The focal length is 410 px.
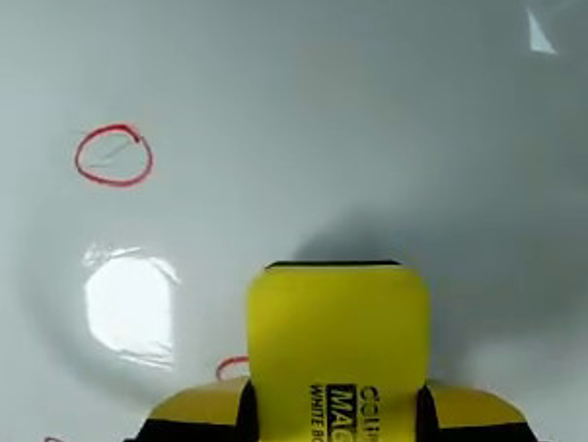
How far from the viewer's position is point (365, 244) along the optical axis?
0.465 ft

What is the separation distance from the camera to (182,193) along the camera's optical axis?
0.486 feet

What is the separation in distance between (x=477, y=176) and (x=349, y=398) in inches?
3.53

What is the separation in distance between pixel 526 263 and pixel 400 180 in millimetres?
59

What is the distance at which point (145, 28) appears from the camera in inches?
5.76

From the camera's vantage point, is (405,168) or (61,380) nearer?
(405,168)

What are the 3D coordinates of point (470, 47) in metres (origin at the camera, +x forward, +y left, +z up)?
(0.133, -0.064, 0.065)

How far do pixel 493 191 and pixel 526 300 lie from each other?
0.146 ft

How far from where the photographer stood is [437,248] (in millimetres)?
139

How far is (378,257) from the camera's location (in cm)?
14.2

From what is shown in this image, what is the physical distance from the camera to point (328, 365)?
0.317 feet

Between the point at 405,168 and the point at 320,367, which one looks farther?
the point at 405,168

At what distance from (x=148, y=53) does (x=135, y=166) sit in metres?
0.04

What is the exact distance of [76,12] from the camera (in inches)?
5.89

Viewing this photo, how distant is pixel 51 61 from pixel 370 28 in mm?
139

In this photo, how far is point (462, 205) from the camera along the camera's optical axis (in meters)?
0.14

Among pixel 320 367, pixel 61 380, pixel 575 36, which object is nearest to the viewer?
pixel 320 367

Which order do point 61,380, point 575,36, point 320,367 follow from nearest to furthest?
point 320,367 < point 575,36 < point 61,380

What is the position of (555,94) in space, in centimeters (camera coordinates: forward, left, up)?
(13.0, -10.0, 4.9)

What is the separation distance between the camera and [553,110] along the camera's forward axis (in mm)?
130

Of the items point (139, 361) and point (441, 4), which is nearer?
point (441, 4)

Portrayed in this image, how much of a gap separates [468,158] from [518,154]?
0.068ft

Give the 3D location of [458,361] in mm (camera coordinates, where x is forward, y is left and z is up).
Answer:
(141, -61, -54)
